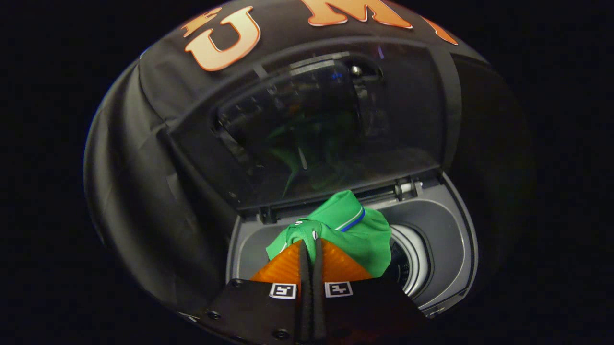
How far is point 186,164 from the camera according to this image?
49.0cm

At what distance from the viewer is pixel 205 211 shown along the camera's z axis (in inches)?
21.28

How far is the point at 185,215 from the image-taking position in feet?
1.41

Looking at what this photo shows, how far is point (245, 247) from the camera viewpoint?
266 millimetres

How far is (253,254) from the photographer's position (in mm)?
268

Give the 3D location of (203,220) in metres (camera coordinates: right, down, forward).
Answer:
(-0.461, 0.222, 0.510)

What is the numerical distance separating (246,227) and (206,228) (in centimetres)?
34.8

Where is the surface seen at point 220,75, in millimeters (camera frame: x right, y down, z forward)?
(-338, -427, 373)

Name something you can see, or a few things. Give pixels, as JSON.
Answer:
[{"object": "washing machine", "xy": [446, 225]}]

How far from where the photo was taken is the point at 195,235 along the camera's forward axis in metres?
0.44

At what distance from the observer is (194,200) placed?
50.2 cm

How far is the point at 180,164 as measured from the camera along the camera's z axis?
1.519 ft
